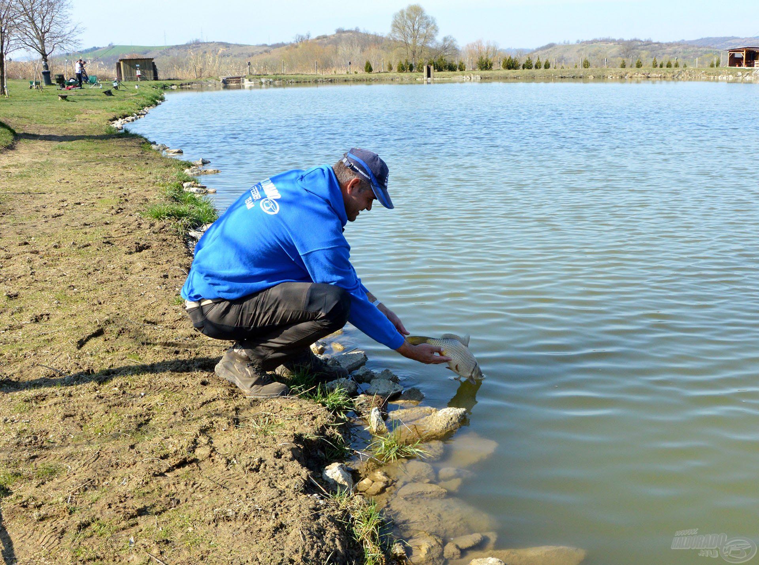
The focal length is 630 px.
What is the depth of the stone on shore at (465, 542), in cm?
310.9
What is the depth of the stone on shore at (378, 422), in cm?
398.4
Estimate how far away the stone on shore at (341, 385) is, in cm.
434.8
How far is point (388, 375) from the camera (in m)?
4.71
